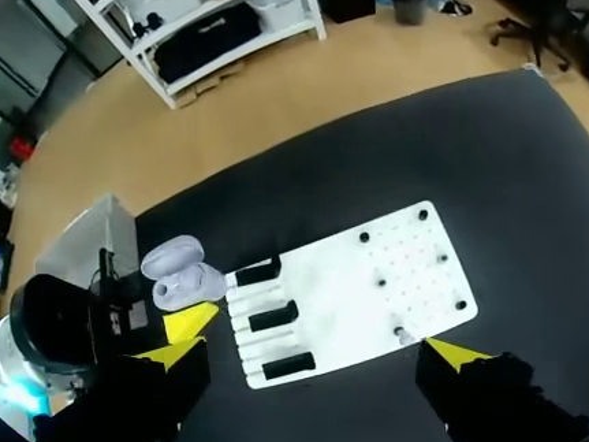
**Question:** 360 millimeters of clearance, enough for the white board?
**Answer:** yes

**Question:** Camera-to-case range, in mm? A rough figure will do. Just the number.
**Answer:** 177

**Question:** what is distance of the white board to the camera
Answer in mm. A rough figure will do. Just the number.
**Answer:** 345

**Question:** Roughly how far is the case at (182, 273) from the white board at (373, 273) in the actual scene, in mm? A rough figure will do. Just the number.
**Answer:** 229

